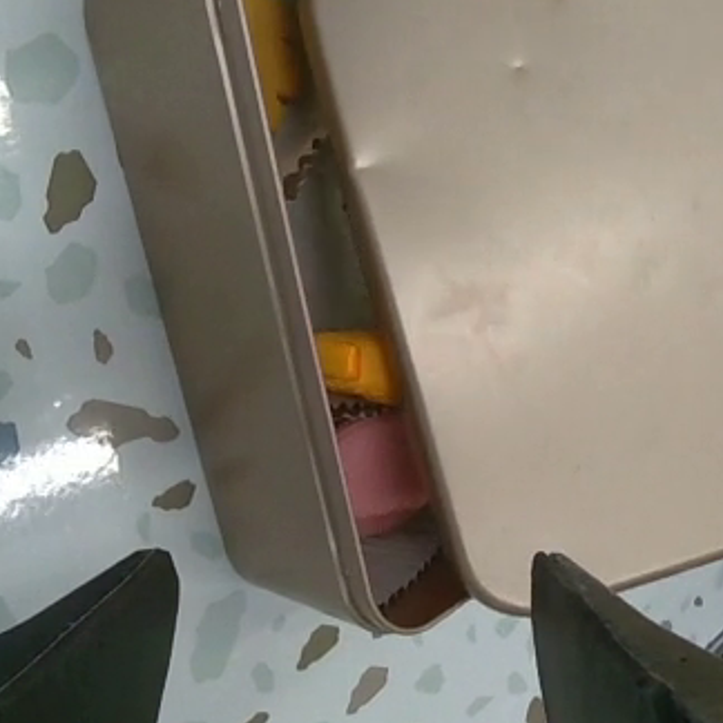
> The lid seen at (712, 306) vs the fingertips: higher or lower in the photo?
higher
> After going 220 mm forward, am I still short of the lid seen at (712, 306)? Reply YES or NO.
NO
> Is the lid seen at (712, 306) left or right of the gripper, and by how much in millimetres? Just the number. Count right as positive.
90
